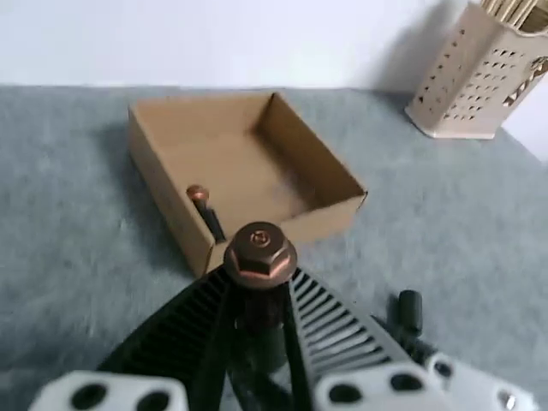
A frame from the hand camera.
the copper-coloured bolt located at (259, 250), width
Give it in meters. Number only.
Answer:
0.019
